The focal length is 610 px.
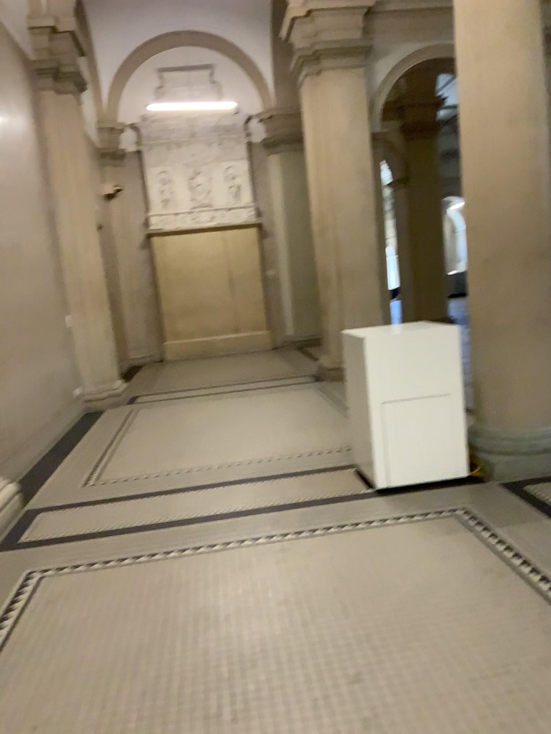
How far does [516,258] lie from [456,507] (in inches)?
62.6

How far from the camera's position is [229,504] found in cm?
391

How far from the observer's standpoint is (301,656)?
89.4 inches

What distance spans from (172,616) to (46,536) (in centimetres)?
139

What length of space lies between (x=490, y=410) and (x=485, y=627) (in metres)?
1.92

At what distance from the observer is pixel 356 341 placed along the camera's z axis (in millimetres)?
3826

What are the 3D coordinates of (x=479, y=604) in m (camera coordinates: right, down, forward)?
(0.83, 0.98, 2.49)

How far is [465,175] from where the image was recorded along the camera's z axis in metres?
3.86

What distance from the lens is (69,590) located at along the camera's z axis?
9.80 ft

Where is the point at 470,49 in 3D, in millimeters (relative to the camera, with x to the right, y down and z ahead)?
(1185, -1932, 3725)

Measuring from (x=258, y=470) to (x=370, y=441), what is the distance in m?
1.03

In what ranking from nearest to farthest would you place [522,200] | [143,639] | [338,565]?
[143,639] → [338,565] → [522,200]

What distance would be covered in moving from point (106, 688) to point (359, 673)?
910mm

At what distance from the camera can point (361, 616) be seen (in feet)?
8.16

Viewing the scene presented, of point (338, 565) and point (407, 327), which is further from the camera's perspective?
point (407, 327)

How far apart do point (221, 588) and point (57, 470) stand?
257 centimetres

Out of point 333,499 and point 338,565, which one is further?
point 333,499

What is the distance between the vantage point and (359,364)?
3.83 metres

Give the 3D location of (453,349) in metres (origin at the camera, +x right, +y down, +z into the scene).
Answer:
(1.11, -0.09, 3.83)

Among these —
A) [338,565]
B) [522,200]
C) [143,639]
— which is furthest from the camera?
[522,200]

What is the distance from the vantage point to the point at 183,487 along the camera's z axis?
430 centimetres

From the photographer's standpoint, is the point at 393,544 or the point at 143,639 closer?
the point at 143,639

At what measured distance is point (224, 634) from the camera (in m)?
2.47
